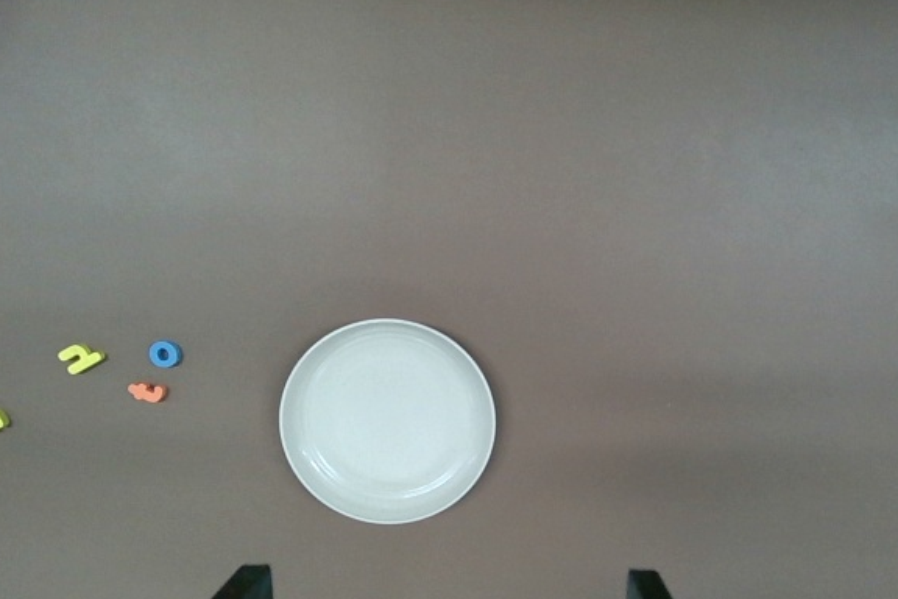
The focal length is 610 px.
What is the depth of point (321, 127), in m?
0.526
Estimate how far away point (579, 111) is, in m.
0.532
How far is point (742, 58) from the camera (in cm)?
52.9
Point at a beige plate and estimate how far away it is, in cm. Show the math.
Pixel: (388, 421)
Opposite edges: (279, 421), (496, 421)
Size in the image = 496 - 279 = 217 px
Physical size ≈ 20.0 cm
Distance from the camera = focal length * physical size / size in the image = 610 * 20.0 / 217 = 56.2 cm
